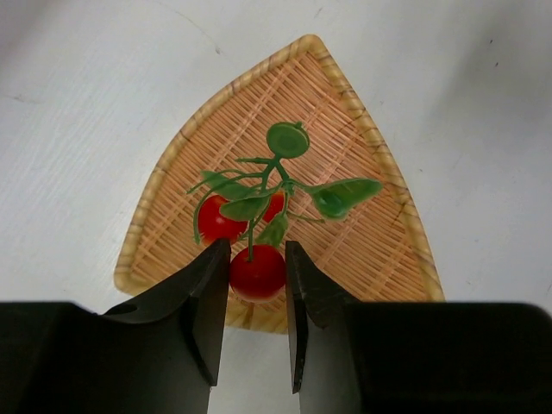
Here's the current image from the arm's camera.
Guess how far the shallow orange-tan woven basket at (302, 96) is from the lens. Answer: 26.8 cm.
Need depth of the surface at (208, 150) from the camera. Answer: 26.4 cm.
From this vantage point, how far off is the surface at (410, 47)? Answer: 30.2 cm.
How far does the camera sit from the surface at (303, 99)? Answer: 26.9 cm.
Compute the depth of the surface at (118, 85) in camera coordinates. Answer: 27.6 cm.
